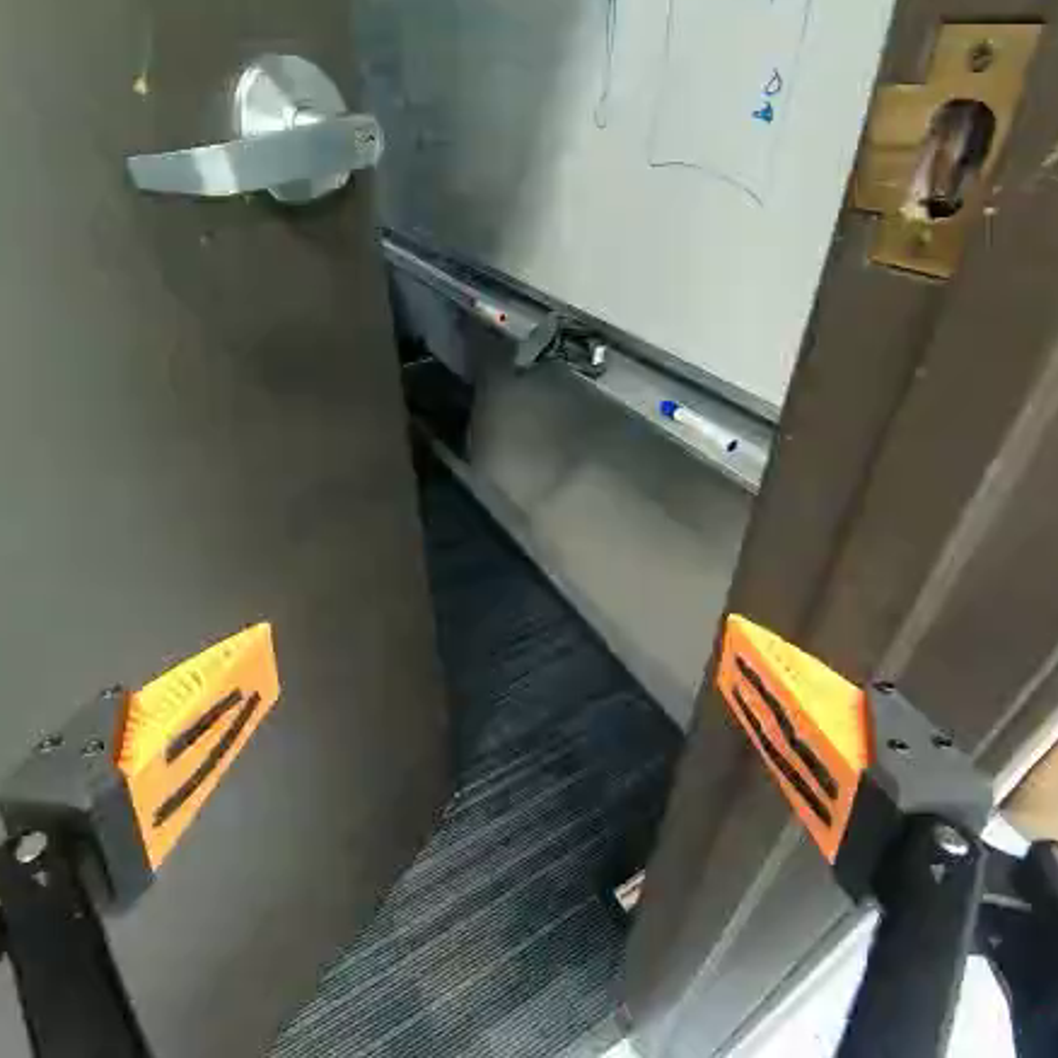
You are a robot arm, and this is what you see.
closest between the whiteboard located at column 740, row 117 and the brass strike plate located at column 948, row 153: brass strike plate
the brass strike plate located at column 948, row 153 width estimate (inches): 1.7
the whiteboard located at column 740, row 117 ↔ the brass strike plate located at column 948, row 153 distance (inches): 18.6
